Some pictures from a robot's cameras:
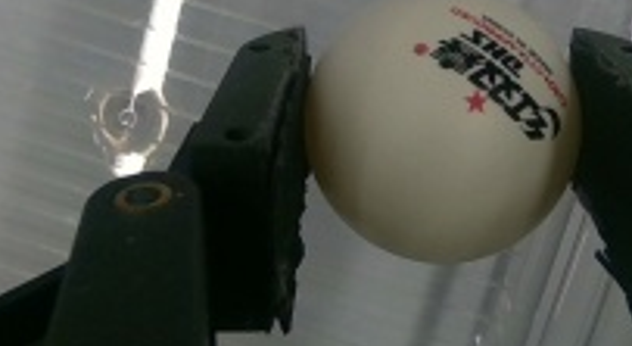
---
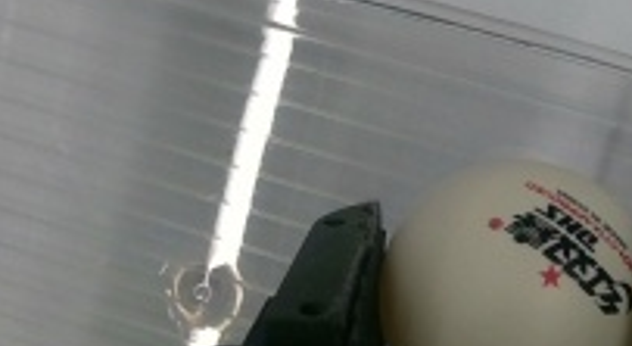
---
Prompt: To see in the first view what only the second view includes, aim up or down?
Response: Up

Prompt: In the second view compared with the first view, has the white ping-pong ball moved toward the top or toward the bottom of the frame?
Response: Toward the bottom

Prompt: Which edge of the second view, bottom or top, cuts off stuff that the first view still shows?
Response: Bottom

